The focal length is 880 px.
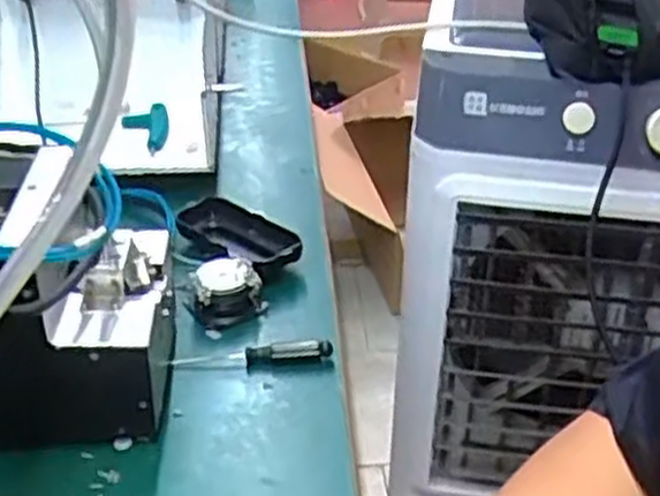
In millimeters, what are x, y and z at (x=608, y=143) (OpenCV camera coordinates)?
(221, -83, 686)

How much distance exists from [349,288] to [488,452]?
35.31 inches

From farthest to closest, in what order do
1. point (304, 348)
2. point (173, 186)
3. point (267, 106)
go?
point (267, 106)
point (173, 186)
point (304, 348)

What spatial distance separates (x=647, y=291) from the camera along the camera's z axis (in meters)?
0.77

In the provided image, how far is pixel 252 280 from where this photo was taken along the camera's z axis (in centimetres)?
66.3

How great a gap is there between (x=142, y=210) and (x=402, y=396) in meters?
0.35

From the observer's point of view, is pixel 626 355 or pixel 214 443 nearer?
pixel 214 443

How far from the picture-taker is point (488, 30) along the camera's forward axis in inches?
30.59

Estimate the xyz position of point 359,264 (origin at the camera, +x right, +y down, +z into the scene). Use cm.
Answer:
(6.6, 3.6, 190.9)

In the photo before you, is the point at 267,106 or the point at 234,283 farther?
the point at 267,106

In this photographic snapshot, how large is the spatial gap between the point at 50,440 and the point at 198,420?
9.2 centimetres

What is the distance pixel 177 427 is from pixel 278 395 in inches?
2.70

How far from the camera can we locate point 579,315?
81.2 cm

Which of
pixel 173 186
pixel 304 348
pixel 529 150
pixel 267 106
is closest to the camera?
pixel 304 348

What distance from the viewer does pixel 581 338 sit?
0.83m

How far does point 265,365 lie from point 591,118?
323 millimetres

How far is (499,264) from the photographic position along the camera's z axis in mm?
778

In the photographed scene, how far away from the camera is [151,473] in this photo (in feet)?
1.78

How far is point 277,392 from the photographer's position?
0.60m

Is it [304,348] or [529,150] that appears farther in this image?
[529,150]

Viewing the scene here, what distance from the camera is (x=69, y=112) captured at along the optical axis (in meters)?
0.90

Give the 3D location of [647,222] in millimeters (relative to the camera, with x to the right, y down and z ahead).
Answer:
(263, -21, 714)

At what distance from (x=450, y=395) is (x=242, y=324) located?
0.29 metres
